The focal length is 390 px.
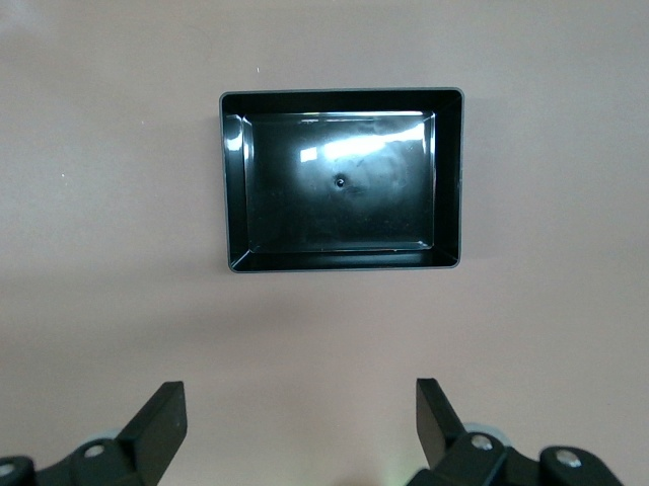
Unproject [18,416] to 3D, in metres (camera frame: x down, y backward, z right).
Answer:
(0.302, -0.681, -0.539)

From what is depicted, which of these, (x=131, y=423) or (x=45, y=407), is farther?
(x=45, y=407)

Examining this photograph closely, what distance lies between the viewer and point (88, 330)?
0.658 meters

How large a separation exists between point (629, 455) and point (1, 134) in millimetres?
1185

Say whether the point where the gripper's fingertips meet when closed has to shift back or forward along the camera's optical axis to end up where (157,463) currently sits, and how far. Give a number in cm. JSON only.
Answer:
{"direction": "back", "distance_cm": 3.9}

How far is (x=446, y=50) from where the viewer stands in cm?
59.2

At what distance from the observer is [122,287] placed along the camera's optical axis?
648 millimetres

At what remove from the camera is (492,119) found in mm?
608

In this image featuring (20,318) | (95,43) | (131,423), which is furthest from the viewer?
(20,318)

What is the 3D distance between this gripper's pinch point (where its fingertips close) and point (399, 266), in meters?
0.409

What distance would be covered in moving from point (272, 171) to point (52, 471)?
1.794 ft

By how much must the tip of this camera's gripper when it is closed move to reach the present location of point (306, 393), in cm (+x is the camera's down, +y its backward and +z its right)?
(19.8, -51.3, -2.4)

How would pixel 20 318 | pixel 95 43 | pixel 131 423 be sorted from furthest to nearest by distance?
1. pixel 20 318
2. pixel 95 43
3. pixel 131 423

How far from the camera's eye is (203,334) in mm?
661

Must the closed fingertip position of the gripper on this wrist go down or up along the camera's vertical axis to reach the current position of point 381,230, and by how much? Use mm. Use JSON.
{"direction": "up", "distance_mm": 83}

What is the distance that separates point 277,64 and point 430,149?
0.270 metres

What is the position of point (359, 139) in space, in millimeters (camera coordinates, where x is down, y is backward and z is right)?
(-165, -613, 51)

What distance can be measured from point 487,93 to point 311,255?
0.371 meters

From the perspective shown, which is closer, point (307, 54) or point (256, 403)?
point (307, 54)

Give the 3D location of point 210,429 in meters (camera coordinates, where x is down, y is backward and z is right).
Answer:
(0.327, -0.687, -0.206)

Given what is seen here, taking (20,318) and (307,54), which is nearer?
(307,54)

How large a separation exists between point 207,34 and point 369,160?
31.1cm

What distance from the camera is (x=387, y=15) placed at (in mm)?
584

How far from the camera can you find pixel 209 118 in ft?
1.994

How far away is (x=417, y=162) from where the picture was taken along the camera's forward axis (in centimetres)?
61.9

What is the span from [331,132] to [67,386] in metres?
0.624

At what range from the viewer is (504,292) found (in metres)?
0.649
